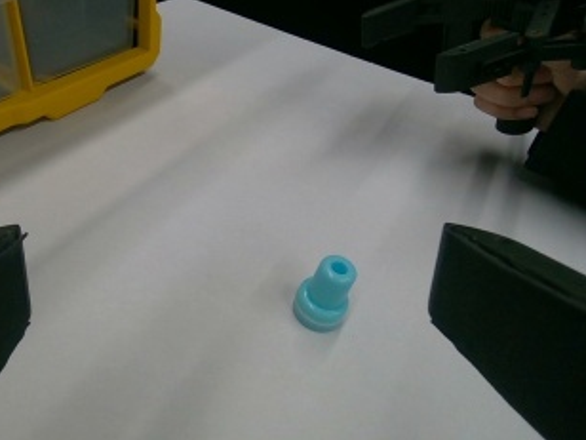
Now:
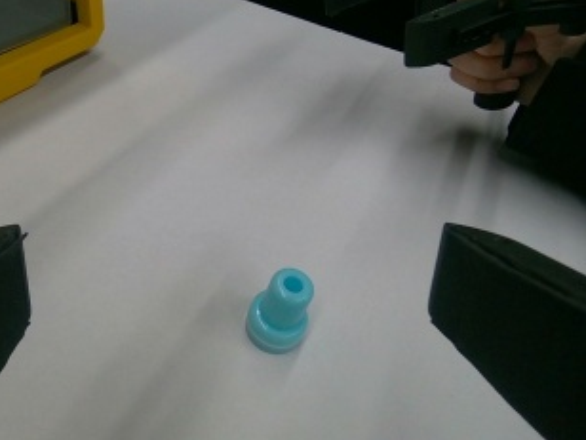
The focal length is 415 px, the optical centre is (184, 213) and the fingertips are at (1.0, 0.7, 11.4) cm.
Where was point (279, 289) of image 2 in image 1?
[327, 271]
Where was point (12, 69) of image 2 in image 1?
[83, 84]
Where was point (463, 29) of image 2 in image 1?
[486, 62]
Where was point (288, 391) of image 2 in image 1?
[330, 362]
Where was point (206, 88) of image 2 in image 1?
[250, 107]
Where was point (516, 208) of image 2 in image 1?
[535, 223]
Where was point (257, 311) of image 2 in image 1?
[305, 292]
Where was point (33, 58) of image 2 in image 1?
[100, 75]
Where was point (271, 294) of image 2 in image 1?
[319, 276]
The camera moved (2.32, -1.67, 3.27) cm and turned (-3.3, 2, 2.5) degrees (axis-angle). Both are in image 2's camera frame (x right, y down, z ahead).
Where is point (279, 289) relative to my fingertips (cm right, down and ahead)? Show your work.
Same point in image 1: (327, 271)
Lens distortion: small
With the camera's turn undone = (327, 271) rotated by (3.3, -2, -2.5) degrees = (312, 240)
Shift in y = 240 - 289 = -49 px
Pixels from centre = 240 - 213 = 27 px
Depth = (focal length · move down - pixels from centre · move ahead) / shift = (415 · (-1.67) - 27 · 3.27) / (-49) = (-693.05 - 88.29) / (-49) = -781.34 / (-49) = 15.9 cm
Right of the camera = (x - centre x) · depth / focal length = (279 - 184) · 15.9 / 415 = 3.6 cm
Down from the camera = (y - centre y) · depth / focal length = (289 - 213) · 15.9 / 415 = 2.9 cm
From the fingertips = (right, down, depth) - fingertips = (3.6, 2.9, 15.9) - (1.0, 0.7, 11.4) = (2.6, 2.2, 4.5) cm
Would the fingertips close on that exact spot? no
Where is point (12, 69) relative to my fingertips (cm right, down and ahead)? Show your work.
Same point in image 1: (83, 84)
Lens distortion: small
With the camera's turn undone = (83, 84) rotated by (3.3, -2, -2.5) degrees = (59, 61)
Shift in x = 59 - 12 = 47 px
Pixels from centre = 59 - 184 = -125 px
Depth = (focal length · move right - pixels from centre · move ahead) / shift = (415 · 2.32 - (-125) · 3.27) / 47 = (962.8 - (-408.75)) / 47 = 1371.55 / 47 = 29.2 cm
Right of the camera ≈ -12.2 cm
Down from the camera ≈ -10.2 cm
From the fingertips = (right, down, depth) - fingertips = (-12.2, -10.2, 29.2) - (1.0, 0.7, 11.4) = (-13.2, -10.9, 17.8) cm
Would the fingertips close on that exact spot? no
